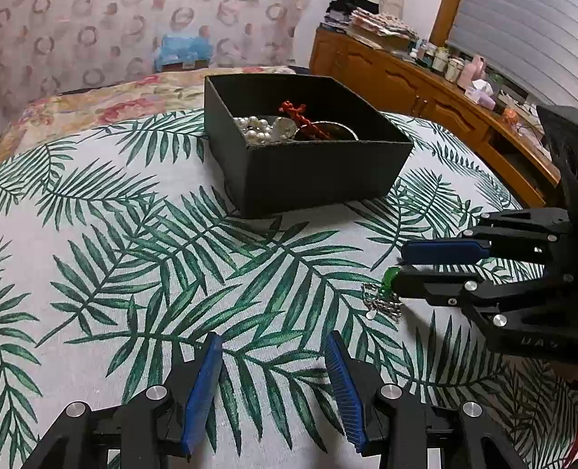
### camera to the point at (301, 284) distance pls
16.0 cm

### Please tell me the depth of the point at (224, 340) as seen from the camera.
13.0 cm

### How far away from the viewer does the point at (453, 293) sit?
13.1 cm

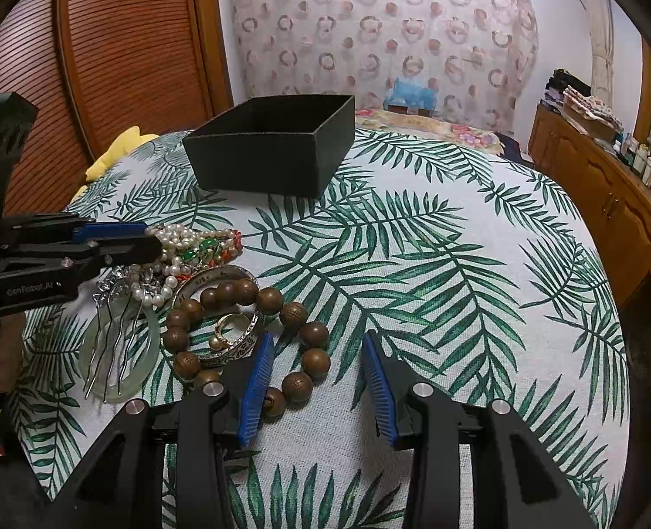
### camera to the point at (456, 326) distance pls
13.1 cm

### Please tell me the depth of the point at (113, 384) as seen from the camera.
11.1 cm

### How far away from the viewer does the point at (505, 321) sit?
12.9 cm

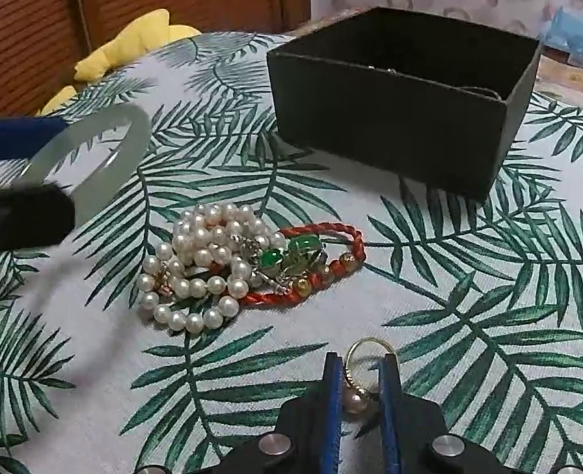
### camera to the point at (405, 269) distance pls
15.9 cm

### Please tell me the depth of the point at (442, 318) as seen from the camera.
14.0 cm

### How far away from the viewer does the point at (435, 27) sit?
24.6 cm

